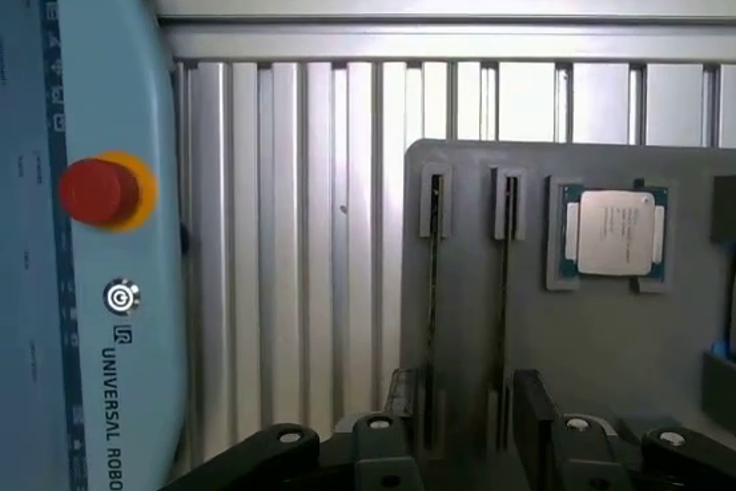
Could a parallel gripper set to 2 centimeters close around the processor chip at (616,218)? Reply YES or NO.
NO

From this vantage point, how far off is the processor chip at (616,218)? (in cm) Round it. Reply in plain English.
The distance between the lens and the processor chip at (616,218) is 26 centimeters.

